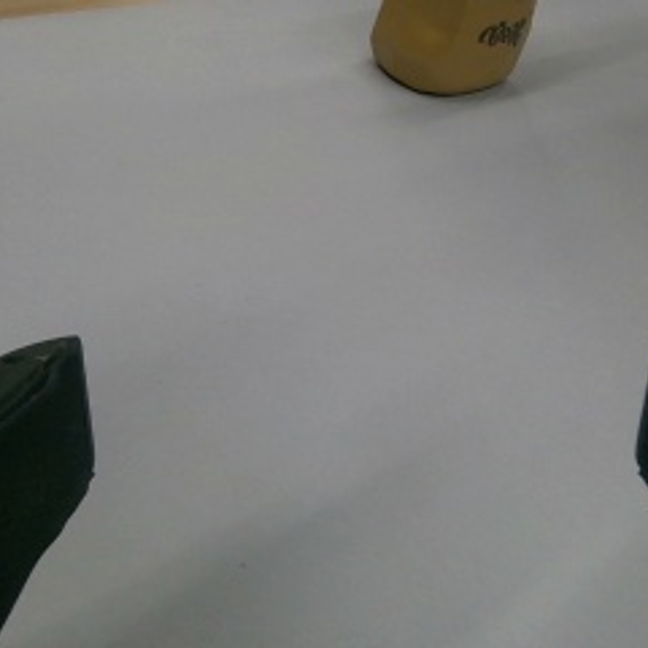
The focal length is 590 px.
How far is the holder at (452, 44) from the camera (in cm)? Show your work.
True span ≈ 7.9 cm
Edge pixels: (373, 48), (522, 48)
Span in pixels = 522 − 373 = 149 px
Depth = focal length × true span / span in pixels = 590 × 7.9 / 149 = 31.3 cm
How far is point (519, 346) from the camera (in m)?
0.189
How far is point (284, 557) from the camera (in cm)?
13.4
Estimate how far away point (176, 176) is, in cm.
23.6
